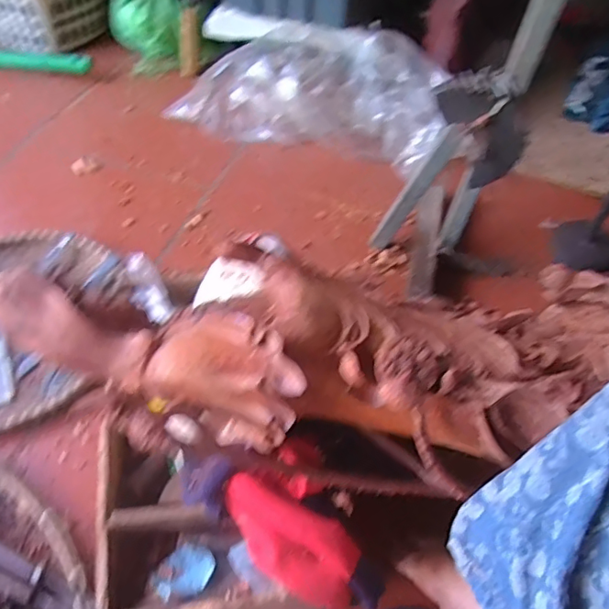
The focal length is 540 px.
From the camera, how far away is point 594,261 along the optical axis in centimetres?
88.1

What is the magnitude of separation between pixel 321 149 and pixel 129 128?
15.07 inches

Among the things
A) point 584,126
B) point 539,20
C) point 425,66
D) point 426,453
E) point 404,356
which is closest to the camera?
point 404,356

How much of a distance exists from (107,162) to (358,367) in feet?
2.558

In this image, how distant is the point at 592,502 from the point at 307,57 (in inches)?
37.72

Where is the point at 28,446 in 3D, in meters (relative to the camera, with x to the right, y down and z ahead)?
(-0.338, 0.174, 0.657)

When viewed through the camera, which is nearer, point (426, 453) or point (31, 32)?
point (426, 453)

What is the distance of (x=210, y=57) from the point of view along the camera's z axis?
1.205 meters

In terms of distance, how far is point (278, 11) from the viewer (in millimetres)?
1059

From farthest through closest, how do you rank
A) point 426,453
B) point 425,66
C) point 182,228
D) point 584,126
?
1. point 584,126
2. point 425,66
3. point 182,228
4. point 426,453

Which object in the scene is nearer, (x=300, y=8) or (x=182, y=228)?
(x=182, y=228)

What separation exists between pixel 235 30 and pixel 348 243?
1.931 feet

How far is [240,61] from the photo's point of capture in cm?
97.4

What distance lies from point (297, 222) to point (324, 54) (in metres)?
0.405

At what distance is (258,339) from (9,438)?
0.431 metres

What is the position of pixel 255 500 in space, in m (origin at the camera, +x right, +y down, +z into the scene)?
(-0.043, 0.172, 0.471)

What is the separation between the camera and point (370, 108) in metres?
1.025

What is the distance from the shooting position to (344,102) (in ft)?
3.347

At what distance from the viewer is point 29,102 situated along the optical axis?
108.2 centimetres

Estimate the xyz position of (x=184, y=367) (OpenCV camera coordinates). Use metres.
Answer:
(-0.092, 0.048, 0.412)

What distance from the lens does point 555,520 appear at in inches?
15.20

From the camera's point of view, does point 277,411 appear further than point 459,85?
No

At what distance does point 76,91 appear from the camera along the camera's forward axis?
111.1 cm
